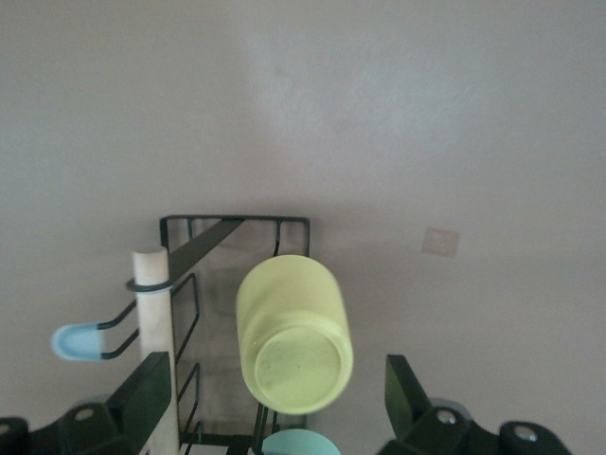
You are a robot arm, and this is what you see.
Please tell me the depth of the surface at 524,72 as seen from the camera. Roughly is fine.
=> Close to 29 centimeters.
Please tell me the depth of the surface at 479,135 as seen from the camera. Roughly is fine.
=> Close to 31 centimeters.
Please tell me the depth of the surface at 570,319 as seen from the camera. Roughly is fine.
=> Close to 33 centimeters.
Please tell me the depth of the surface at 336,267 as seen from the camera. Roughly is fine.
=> Close to 33 centimeters.
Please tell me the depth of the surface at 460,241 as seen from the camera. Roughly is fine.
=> Close to 32 centimeters.
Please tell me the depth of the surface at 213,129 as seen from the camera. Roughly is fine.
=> Close to 31 centimeters.
